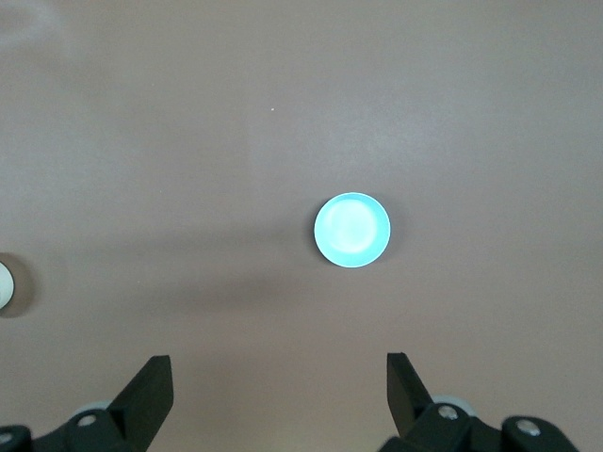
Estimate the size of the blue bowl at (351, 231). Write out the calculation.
Actual size: about 12.3 cm
Edge pixels: (314, 230), (390, 230)
Apparent size = 390 - 314 = 76 px
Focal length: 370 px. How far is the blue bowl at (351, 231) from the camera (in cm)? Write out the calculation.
Depth = focal length * actual size / apparent size = 370 * 12.3 / 76 = 59.9 cm
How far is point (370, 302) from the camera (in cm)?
63.5
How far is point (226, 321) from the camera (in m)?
0.646
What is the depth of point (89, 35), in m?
0.585
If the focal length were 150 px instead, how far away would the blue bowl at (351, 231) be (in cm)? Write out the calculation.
Depth = focal length * actual size / apparent size = 150 * 12.3 / 76 = 24.3 cm
